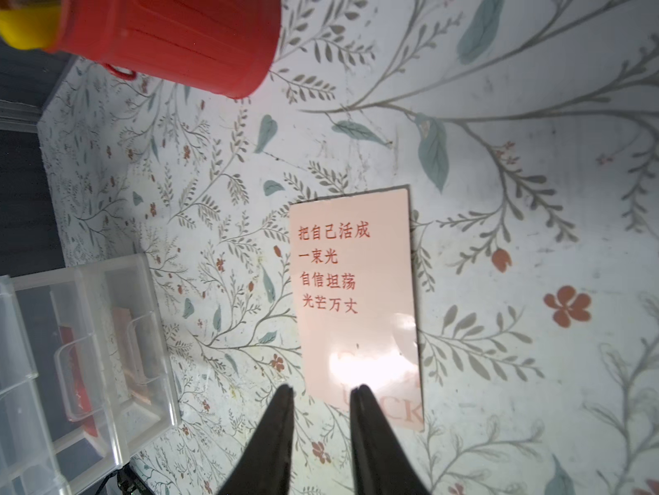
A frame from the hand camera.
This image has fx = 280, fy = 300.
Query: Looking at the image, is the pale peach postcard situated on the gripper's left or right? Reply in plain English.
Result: Right, I think.
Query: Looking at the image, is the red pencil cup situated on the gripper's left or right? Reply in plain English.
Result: Left, I think.
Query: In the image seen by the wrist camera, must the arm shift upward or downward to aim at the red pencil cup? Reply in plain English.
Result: Go up to aim at the red pencil cup.
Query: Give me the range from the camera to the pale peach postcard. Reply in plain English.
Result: Depth: 0.182 metres.
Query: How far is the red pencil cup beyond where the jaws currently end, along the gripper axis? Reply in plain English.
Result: Approximately 0.127 metres.
